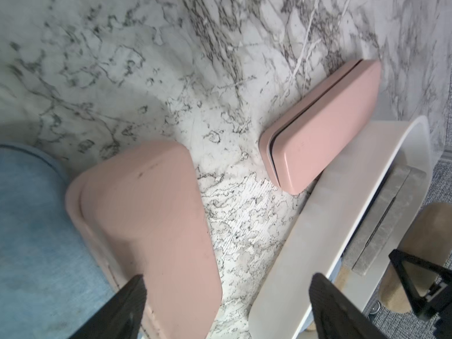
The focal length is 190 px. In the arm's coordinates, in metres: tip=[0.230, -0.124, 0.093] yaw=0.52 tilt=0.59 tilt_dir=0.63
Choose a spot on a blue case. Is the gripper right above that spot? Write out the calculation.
Blue case: pixel (0, 237)
Going straight down, the gripper lands at: (187, 233)
Offset right in the picture ≈ -0.081 m
Offset up in the picture ≈ 0.027 m, after correcting for the viewing angle (in raw pixels, the point is below the landing spot)
Picture right, in the arm's axes = (cos(yaw), sin(yaw)) = (cos(0.52), sin(0.52)) = (0.868, 0.497)
Picture up, in the arm's axes = (-sin(yaw), cos(yaw)) = (-0.497, 0.868)
Move = offset right × picture right + offset up × picture up = -0.081 × (0.868, 0.497) + 0.027 × (-0.497, 0.868) = (-0.084, -0.017) m
Goal = tip + move = (0.230, -0.124) + (-0.084, -0.017) = (0.146, -0.141) m
Length of the move = √((-0.084)² + (-0.017)²) = 0.086 m
Lined up (within 0.02 m)? 0.086 ≥ 0.02, so no
